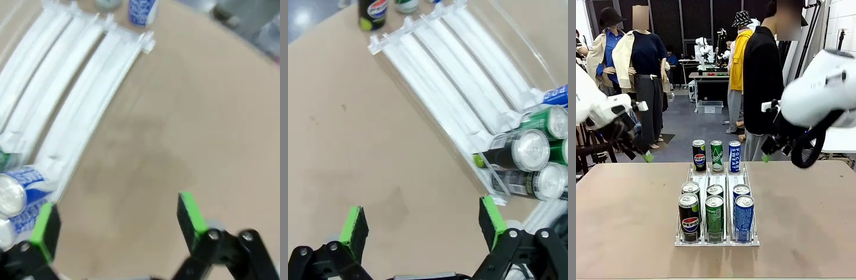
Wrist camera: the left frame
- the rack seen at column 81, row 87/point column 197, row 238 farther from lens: rack seen at column 81, row 87
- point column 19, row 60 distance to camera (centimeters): 33.1
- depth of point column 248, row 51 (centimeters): 36.8
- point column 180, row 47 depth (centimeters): 35.9
